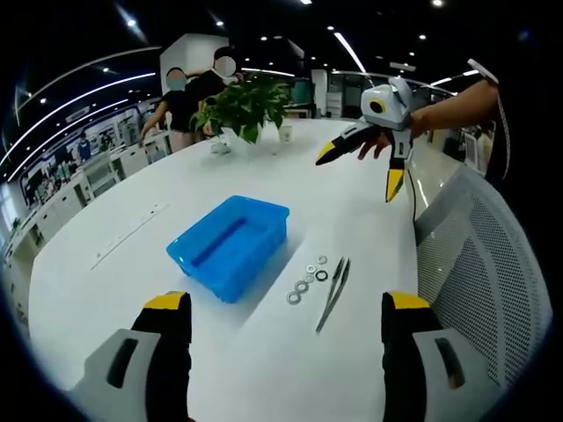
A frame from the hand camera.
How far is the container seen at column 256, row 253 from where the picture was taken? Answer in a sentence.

It's 23.3 cm away.

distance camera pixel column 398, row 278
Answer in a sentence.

It's 22.2 cm away.

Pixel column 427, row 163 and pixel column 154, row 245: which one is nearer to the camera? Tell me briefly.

Looks like pixel column 154, row 245.

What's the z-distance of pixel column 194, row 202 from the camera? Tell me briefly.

43.5 cm from the camera.

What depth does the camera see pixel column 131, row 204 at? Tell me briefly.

45.9 cm from the camera.

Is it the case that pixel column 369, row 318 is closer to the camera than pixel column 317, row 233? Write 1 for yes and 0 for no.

1

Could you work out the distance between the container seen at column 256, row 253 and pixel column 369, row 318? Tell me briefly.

Around 16.8 cm.

